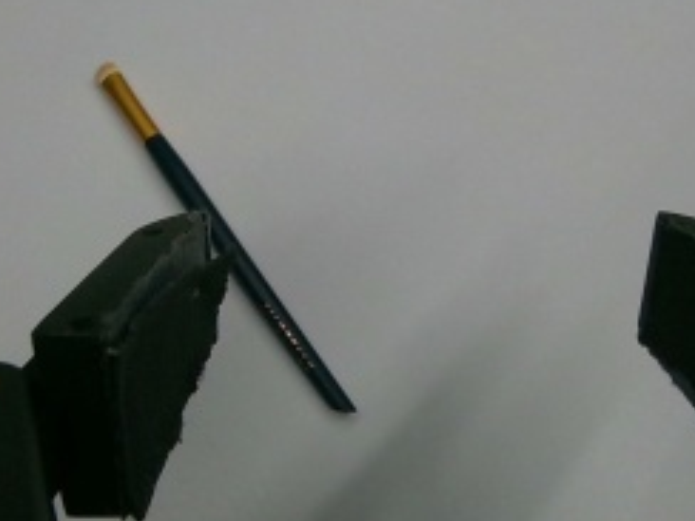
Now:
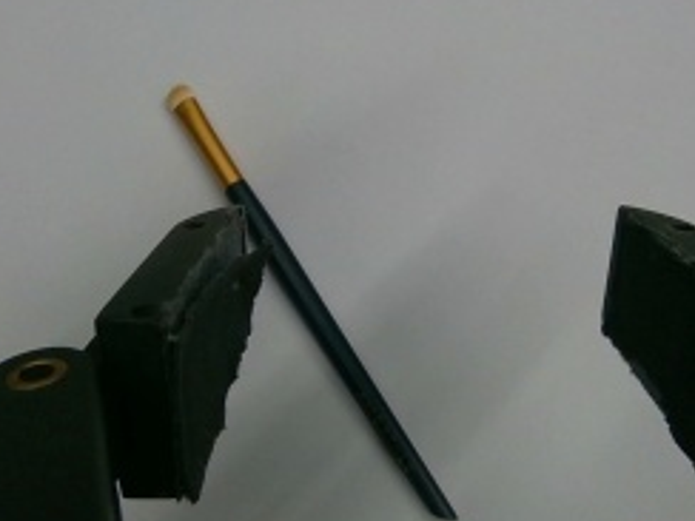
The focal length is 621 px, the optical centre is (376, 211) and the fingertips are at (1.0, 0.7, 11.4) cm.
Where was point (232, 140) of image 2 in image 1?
[153, 107]
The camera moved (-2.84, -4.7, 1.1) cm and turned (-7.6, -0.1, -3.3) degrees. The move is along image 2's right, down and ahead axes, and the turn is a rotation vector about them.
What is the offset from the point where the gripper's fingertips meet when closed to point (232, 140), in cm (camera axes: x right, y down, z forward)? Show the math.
In image 1: (153, 107)
Lens distortion: small
With the camera's turn undone = (153, 107) rotated by (7.6, 0.1, 3.3) degrees = (156, 7)
Shift in y = 7 - 140 = -133 px
Pixels from centre = 7 - 211 = -204 px
Depth = (focal length · move down - pixels from centre · move ahead) / shift = (621 · (-4.7) - (-204) · 1.1) / (-133) = (-2918.7 - (-224.4)) / (-133) = -2694.3 / (-133) = 20.3 cm
Right of the camera = (x - centre x) · depth / focal length = (232 - 376) · 20.3 / 621 = -4.7 cm
Down from the camera = (y - centre y) · depth / focal length = (140 - 211) · 20.3 / 621 = -2.3 cm
Offset = (right, down, depth) - fingertips = (-4.7, -2.3, 20.3) - (1.0, 0.7, 11.4) = (-5.7, -3.0, 8.9) cm
If I closed now, would that point be between the fingertips? no
